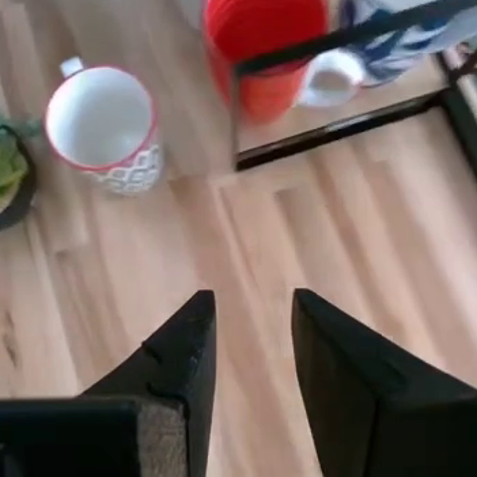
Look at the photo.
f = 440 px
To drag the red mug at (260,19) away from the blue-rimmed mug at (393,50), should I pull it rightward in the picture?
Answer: no
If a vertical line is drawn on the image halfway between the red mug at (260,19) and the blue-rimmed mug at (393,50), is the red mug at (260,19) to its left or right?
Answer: left
